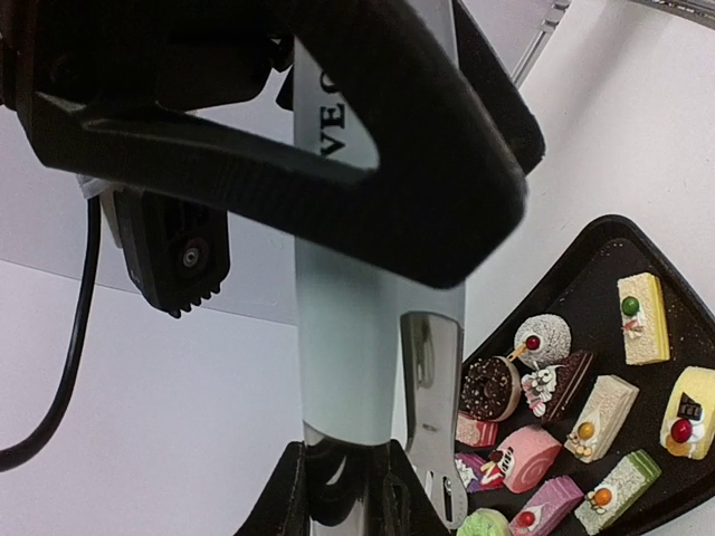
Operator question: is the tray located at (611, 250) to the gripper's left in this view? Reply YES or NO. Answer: NO.
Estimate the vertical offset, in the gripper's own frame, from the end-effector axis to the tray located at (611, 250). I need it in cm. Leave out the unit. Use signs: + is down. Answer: 2.4
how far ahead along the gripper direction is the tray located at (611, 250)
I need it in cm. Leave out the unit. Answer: 19.8
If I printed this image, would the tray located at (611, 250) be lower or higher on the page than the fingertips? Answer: Higher.
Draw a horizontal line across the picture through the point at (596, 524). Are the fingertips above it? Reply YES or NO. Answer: YES.
